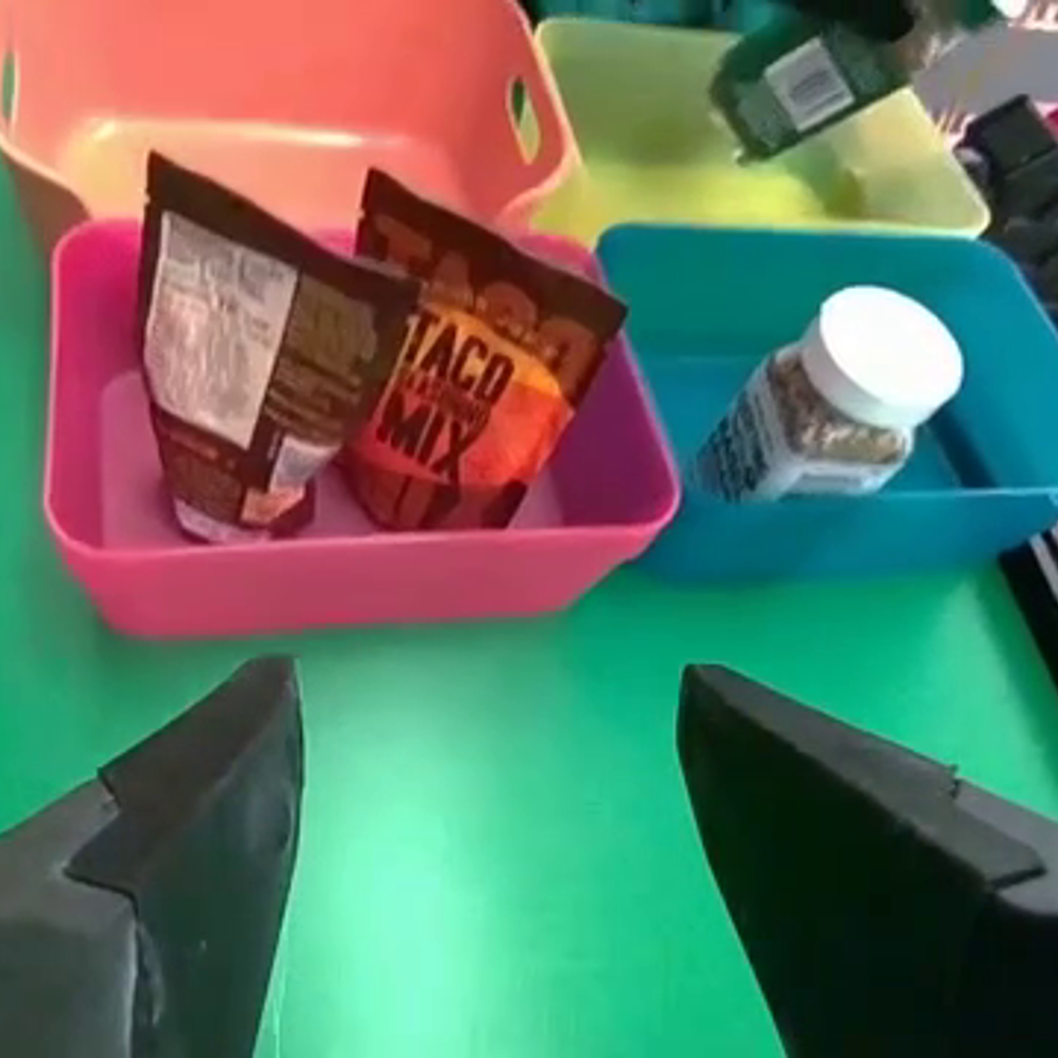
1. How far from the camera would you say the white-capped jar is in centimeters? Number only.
28.4
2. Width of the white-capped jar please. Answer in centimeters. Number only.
7.2
